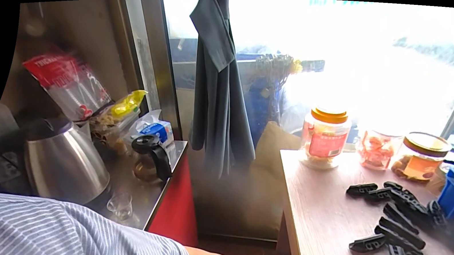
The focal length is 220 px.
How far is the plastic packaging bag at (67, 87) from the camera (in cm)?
67.8
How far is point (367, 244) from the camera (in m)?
0.383
